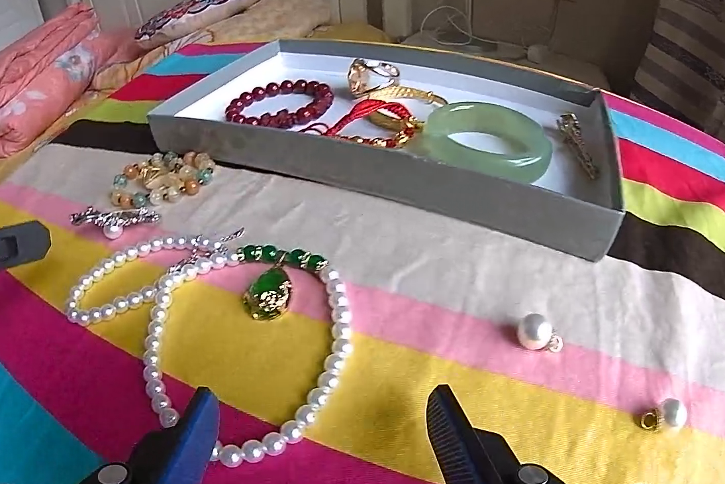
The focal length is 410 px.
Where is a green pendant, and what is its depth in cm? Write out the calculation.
Location: (269, 294)
Endpoints: (248, 314), (289, 278)
Apparent span = √((289 - 248)² + (314 - 278)²) = 55 px
Real span ≈ 2.2 cm
Distance = focal length × real span / apparent span = 410 × 2.2 / 55 = 16.4 cm
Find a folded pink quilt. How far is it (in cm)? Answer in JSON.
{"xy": [5, 97], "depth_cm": 70.0}
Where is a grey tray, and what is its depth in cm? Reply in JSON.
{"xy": [385, 174], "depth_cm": 18.9}
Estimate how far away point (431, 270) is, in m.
0.169
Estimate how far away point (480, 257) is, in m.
0.172
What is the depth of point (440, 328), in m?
0.151
